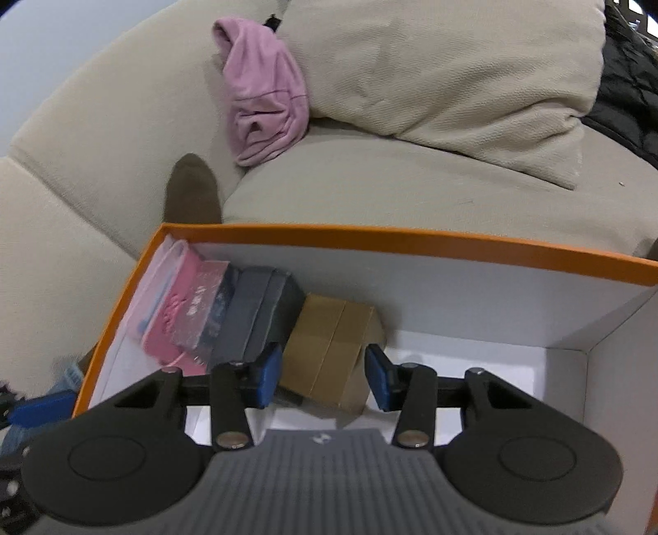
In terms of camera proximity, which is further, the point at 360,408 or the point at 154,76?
the point at 154,76

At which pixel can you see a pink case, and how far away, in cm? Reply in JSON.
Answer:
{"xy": [173, 305], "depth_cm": 17.1}

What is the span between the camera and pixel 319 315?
6.86 inches

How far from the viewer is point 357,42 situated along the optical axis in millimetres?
255

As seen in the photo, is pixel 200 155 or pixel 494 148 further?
pixel 200 155

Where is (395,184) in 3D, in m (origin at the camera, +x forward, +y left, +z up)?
(0.266, -0.065, 0.087)

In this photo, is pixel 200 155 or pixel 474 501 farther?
pixel 200 155

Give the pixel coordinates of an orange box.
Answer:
(370, 239)

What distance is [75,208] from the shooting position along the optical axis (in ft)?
0.91

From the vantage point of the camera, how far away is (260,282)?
6.90 inches

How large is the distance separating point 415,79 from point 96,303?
1.427 feet

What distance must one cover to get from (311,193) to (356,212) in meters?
0.06

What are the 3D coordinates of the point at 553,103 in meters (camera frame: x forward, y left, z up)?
(0.192, -0.212, 0.164)

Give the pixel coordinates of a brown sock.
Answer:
[191,189]

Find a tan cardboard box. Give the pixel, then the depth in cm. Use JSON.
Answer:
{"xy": [329, 342], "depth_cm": 16.5}

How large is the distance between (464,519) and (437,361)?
161 millimetres

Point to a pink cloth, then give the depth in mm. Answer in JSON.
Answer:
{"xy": [263, 91], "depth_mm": 309}

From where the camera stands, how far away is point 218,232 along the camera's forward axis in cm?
16.2

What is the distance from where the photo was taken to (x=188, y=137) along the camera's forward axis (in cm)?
34.2

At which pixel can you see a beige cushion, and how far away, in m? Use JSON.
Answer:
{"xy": [452, 62], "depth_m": 0.227}

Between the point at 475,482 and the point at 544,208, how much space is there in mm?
254

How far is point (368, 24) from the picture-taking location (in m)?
0.24

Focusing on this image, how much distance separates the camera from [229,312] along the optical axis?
0.17 meters
